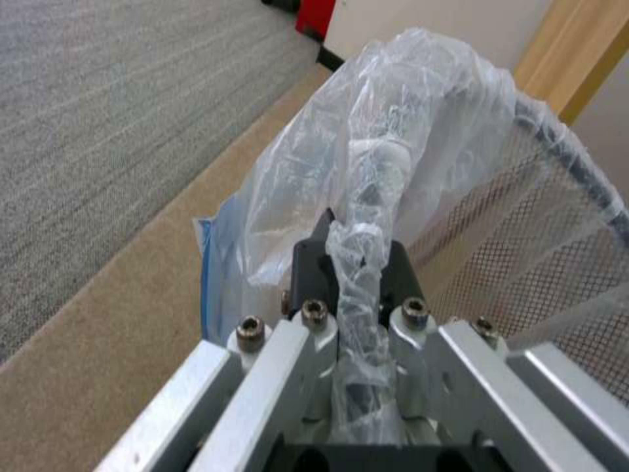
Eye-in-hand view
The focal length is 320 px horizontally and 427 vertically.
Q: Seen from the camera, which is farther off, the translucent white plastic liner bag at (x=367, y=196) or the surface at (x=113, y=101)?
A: surface at (x=113, y=101)
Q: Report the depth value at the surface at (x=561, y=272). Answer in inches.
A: 7.7
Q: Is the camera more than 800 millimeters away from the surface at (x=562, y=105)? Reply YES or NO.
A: NO.
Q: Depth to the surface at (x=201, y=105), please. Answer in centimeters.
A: 80.7
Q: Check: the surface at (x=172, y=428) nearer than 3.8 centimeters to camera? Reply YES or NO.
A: NO.
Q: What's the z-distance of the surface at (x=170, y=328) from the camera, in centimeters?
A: 46.4
